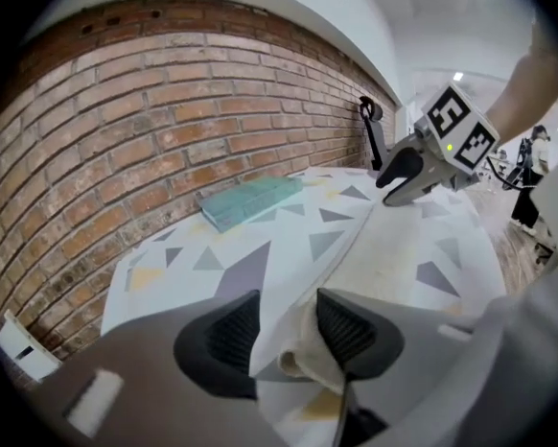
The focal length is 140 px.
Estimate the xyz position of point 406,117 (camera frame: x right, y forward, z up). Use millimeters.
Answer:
(1968, 1457, 1679)

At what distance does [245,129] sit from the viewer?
1.311 feet

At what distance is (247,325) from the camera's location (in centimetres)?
9.3

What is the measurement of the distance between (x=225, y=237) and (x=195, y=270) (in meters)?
0.08

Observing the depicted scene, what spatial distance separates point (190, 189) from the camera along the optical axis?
0.36 meters

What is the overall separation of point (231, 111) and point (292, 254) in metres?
0.43

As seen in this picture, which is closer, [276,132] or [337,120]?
[276,132]

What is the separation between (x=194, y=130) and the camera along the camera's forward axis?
1.029 ft

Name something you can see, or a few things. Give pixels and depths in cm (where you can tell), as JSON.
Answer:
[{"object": "brick wall", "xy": [126, 120]}, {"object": "folded teal cloth", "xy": [251, 199], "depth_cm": 31.5}]

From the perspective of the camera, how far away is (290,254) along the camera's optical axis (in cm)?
19.5

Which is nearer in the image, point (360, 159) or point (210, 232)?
point (210, 232)

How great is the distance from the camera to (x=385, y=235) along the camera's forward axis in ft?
0.59

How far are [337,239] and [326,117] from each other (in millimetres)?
706

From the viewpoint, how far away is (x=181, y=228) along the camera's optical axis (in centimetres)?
33.2

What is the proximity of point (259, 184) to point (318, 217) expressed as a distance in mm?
214

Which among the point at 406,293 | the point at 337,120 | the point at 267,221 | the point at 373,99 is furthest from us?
the point at 373,99

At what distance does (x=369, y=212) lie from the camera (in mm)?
241

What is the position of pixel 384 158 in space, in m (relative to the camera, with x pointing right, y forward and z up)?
(0.698, 0.767, 0.432)
